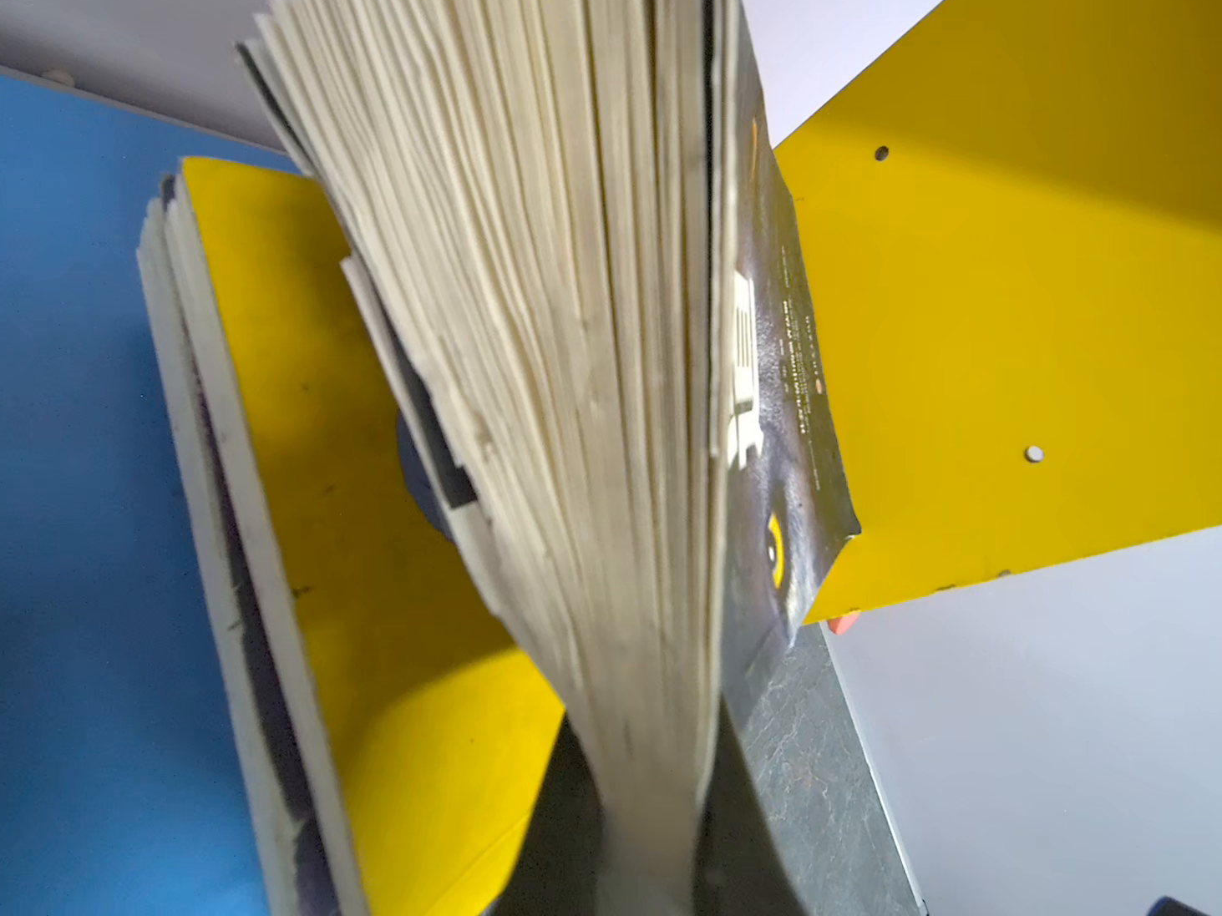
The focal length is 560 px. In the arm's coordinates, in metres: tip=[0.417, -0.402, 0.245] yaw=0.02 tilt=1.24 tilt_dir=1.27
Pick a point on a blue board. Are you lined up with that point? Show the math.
Blue board: pixel (33, 781)
Spot straight below the gripper: (493, 760)
Offset right in the picture ≈ -0.070 m
Offset up in the picture ≈ -0.005 m
Picture right, in the arm's axes = (cos(yaw), sin(yaw)) = (cos(0.02), sin(0.02)) = (1.000, 0.020)
Picture up, in the arm's axes = (-sin(yaw), cos(yaw)) = (-0.020, 1.000)
Move = offset right * picture right + offset up * picture up = -0.070 * (1.000, 0.020) + (-0.005) * (-0.020, 1.000) = (-0.070, -0.006) m
Goal = tip + move = (0.417, -0.402) + (-0.070, -0.006) = (0.347, -0.408) m
Distance to move = sqrt((-0.070)^2 + (-0.006)^2) = 0.070 m
Lined up (within 0.02 m)? 0.070 >= 0.02, so no
